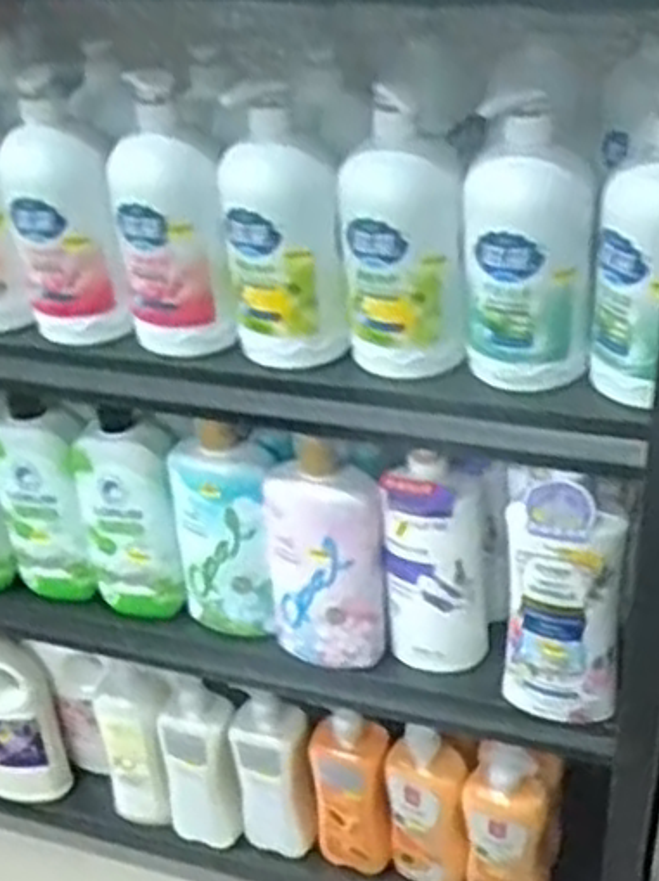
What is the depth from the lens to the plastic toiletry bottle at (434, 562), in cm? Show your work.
Edges: (428, 450), (441, 675)
Real size parallel to the image plane: about 21.3 cm
Size in pixels = sqrt((441 - 428)^2 + (675 - 450)^2) = 225 px
Focal length: about 1140 px
Distance from the camera = focal length * real size / size in pixels = 1140 * 21.3 / 225 = 107.9 cm
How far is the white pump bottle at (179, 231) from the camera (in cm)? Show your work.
Edges: (149, 68), (186, 359)
Real size parallel to the image plane: about 23.0 cm
Size in pixels = sqrt((186 - 149)^2 + (359 - 68)^2) = 293 px
Distance from the camera = focal length * real size / size in pixels = 1140 * 23.0 / 293 = 89.5 cm
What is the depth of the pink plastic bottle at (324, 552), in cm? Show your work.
Edges: (318, 437), (330, 669)
Real size parallel to the image plane: about 22.2 cm
Size in pixels = sqrt((330 - 318)^2 + (669 - 437)^2) = 232 px
Distance from the camera = focal length * real size / size in pixels = 1140 * 22.2 / 232 = 109.1 cm
